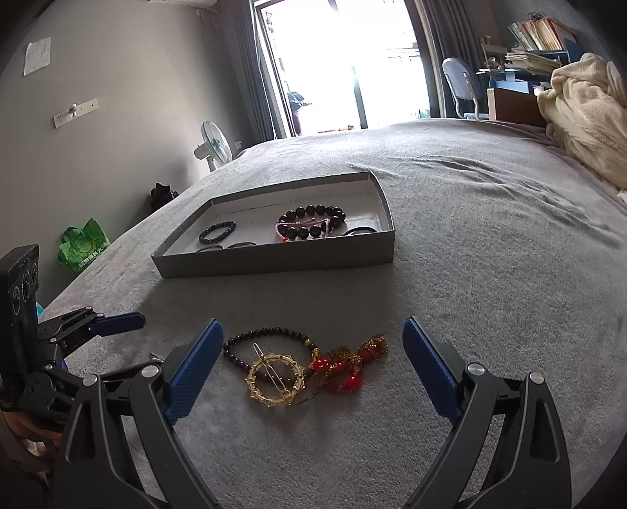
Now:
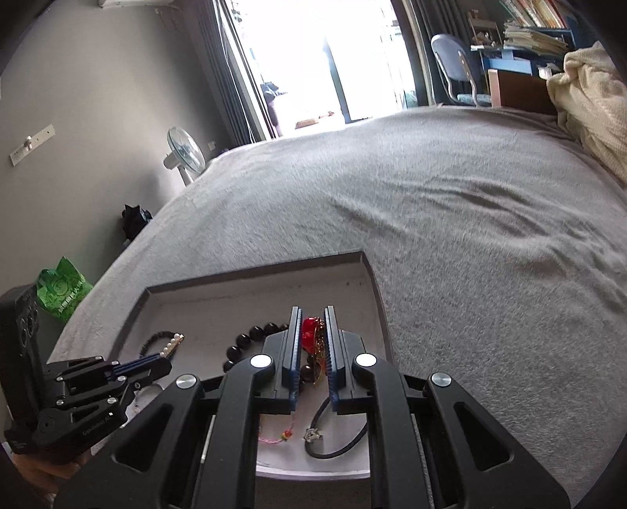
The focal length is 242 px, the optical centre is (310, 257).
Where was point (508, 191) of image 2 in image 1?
[479, 164]
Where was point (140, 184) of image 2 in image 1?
[170, 169]
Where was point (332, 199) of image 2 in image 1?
[350, 164]
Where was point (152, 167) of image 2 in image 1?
[183, 155]
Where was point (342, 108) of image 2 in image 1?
[362, 122]
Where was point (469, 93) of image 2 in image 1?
[473, 111]
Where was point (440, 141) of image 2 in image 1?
[436, 139]
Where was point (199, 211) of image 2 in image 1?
[243, 174]
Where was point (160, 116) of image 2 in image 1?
[195, 110]
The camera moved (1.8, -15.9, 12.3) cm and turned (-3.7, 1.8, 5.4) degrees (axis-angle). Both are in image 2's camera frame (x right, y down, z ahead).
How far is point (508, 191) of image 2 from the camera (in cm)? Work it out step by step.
Match in image 1: (479, 164)
Lens distortion: too large to triangulate
Depth ≈ 27.8 cm
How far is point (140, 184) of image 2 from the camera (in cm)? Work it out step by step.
Match in image 1: (170, 169)
Lens distortion: too large to triangulate
Depth ≈ 134.8 cm
